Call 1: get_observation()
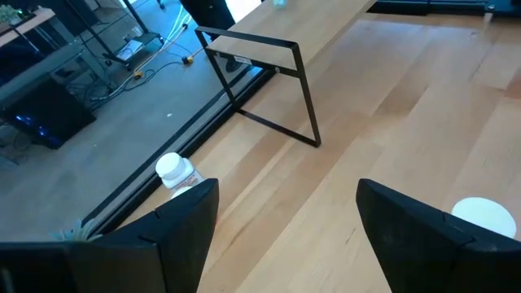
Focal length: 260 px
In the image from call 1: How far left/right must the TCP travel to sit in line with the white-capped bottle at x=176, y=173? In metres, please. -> 0.136 meters left
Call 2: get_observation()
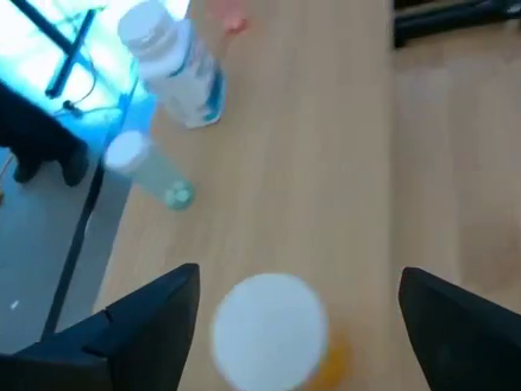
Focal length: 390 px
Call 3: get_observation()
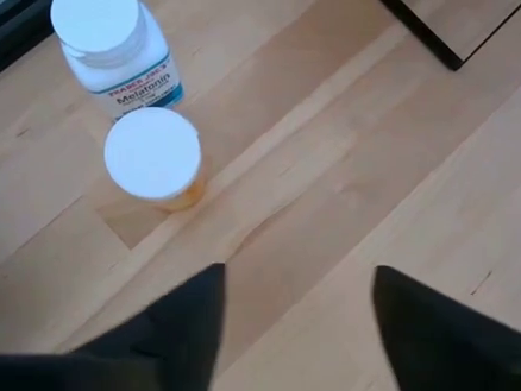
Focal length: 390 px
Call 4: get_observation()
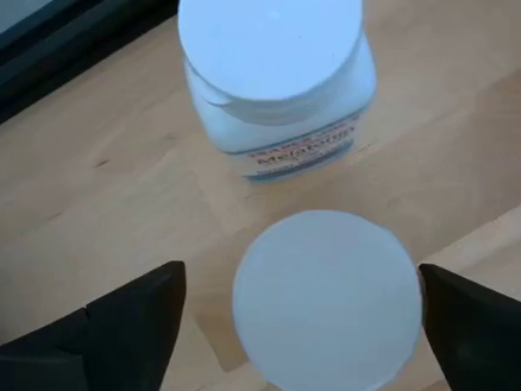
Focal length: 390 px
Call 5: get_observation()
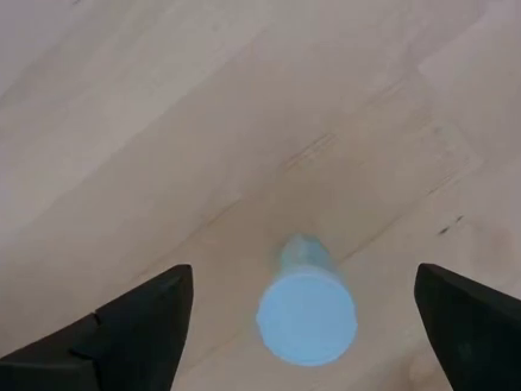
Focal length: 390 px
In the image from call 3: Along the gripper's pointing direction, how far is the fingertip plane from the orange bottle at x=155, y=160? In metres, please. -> 0.082 meters
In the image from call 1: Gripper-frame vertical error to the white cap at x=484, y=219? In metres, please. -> 0.084 meters down
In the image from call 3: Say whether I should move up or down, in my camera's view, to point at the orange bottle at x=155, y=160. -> up
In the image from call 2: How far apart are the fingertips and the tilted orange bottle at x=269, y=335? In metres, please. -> 0.042 meters
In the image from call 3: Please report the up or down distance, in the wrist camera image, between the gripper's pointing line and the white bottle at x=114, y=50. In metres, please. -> 0.067 meters up
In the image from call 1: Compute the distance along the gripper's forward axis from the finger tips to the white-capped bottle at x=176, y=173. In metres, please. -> 0.251 meters
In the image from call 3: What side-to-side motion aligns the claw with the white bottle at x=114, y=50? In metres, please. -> 0.079 meters left
